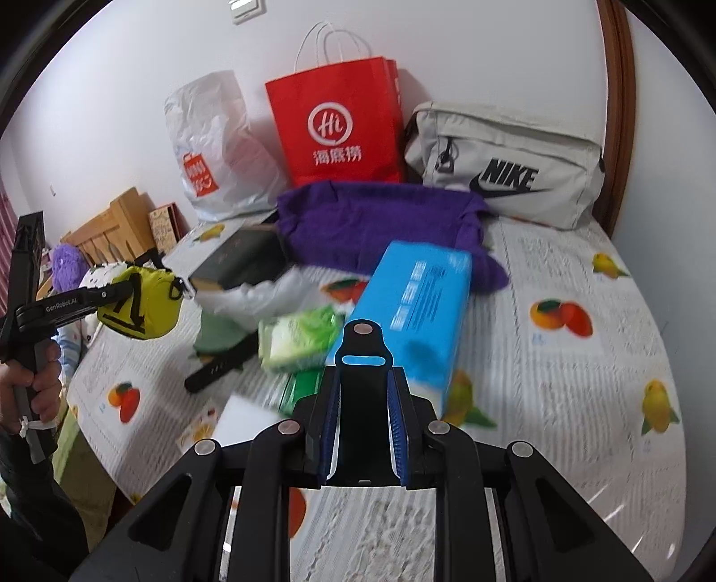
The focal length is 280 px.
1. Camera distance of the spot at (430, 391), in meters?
0.17 meters.
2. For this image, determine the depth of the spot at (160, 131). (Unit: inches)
22 inches.
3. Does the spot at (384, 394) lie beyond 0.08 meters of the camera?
Yes.
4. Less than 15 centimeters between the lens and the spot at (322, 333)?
No.
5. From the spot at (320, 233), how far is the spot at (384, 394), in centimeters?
36 centimeters.
